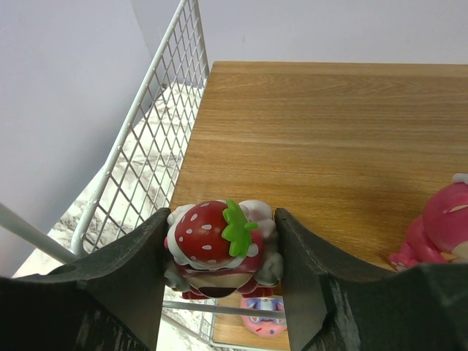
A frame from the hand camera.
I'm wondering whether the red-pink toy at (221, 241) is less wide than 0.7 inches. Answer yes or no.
No
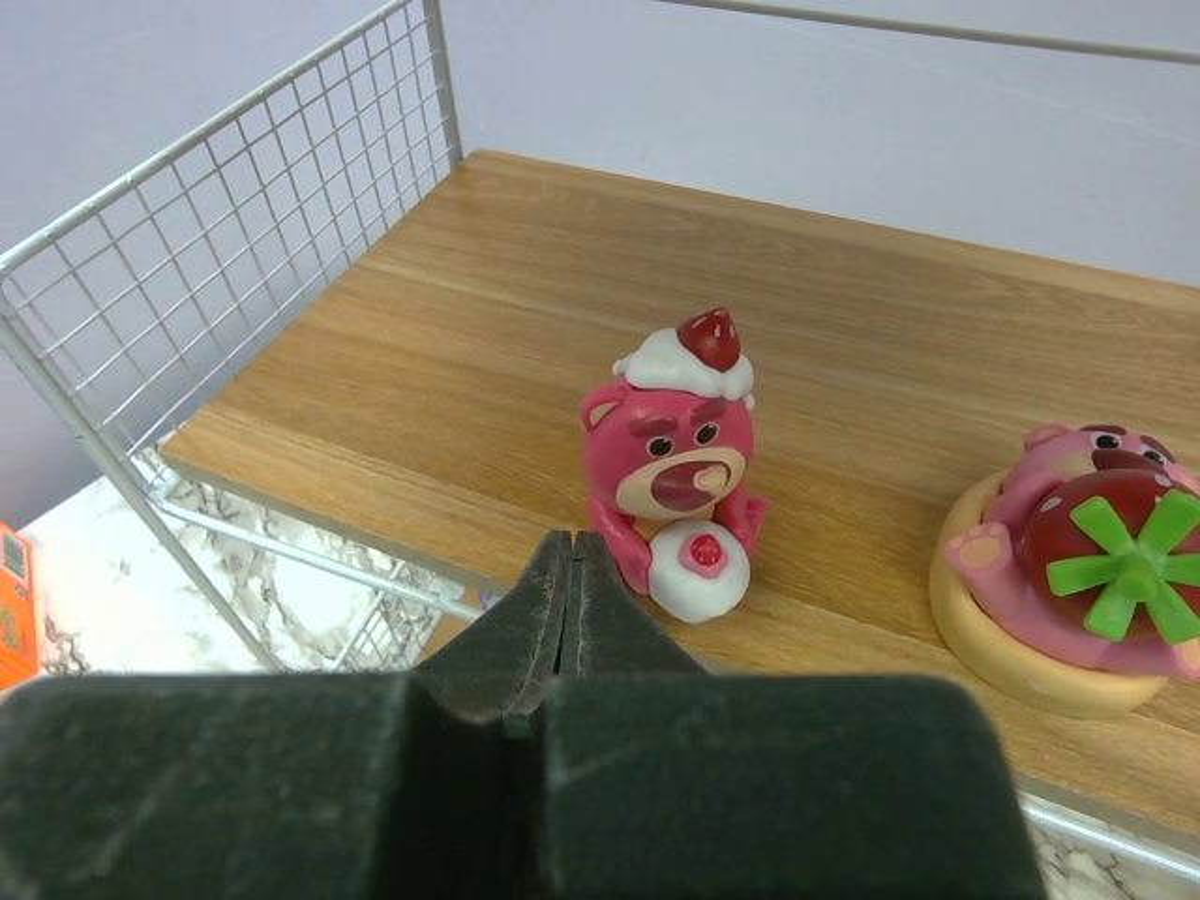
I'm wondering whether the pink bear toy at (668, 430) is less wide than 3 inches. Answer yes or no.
Yes
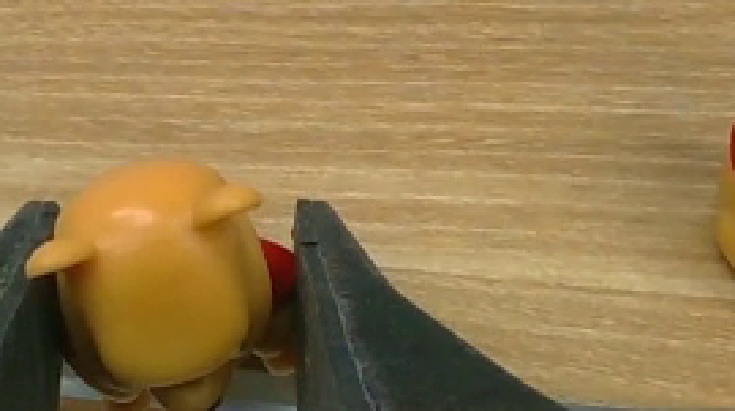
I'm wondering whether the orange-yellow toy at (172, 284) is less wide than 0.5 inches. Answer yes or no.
No
